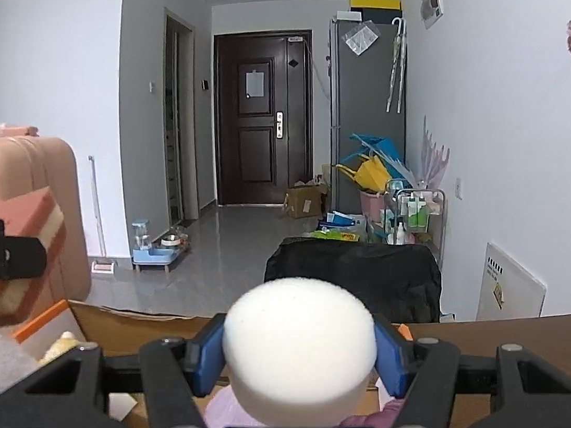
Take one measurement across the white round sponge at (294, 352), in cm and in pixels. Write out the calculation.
Physical size ≈ 4.7 cm
Edges: (224, 352), (376, 352)
Size in pixels = 376 − 224 = 152 px
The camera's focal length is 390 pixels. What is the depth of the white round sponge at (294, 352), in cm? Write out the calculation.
Distance = focal length × physical size ÷ size in pixels = 390 × 4.7 ÷ 152 = 12.1 cm
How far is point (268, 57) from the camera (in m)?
4.30
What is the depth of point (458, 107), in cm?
159.4
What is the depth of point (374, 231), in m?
2.43
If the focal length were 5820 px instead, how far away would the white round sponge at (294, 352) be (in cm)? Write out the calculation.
Distance = focal length × physical size ÷ size in pixels = 5820 × 4.7 ÷ 152 = 180.0 cm
